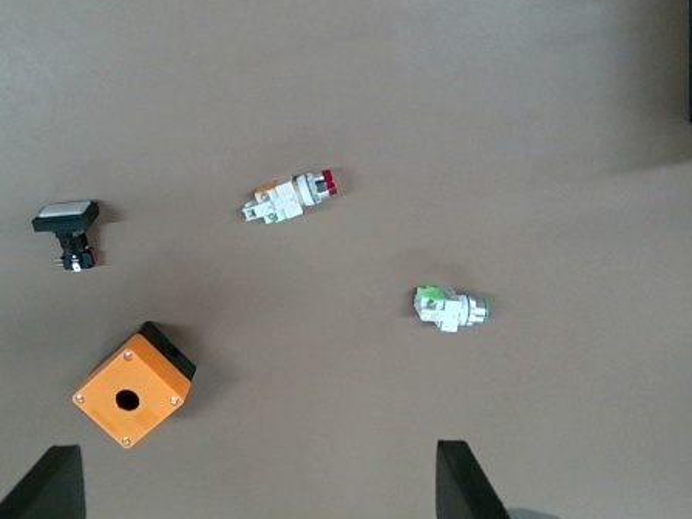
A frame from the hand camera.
Point (54, 482) appears at a camera distance of 5.1 inches.
From the camera's viewpoint, the farther of point (133, 23) and point (162, 342) is point (162, 342).
Seen from the camera, point (546, 394) lies at a depth of 24.5 inches.
The z-distance from the camera to point (328, 229) is 21.9 inches.
The estimated depth of point (50, 261) from the camera is 21.7 inches.
In camera coordinates, point (498, 73) has a depth of 20.4 inches.
